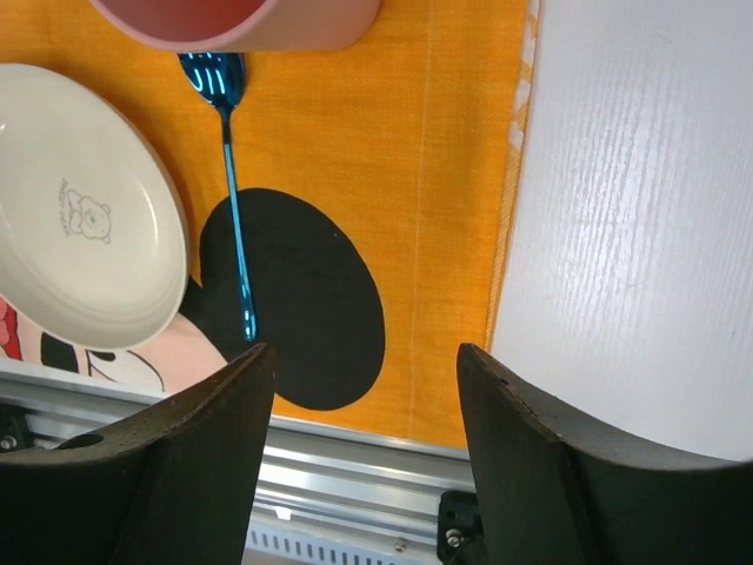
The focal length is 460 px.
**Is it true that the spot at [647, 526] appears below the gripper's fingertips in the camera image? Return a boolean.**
True.

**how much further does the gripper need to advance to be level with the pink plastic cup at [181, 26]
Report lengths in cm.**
Looks like 8.5 cm.

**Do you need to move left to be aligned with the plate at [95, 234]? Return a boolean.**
True

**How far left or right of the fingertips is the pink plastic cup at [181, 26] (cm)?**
Close to 6.1 cm left.

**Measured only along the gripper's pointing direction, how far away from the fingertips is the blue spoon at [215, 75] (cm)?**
17.3 cm from the fingertips.

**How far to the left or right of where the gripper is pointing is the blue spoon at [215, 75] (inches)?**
Around 3.3 in left.

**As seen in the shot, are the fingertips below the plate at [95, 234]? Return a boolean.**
True.

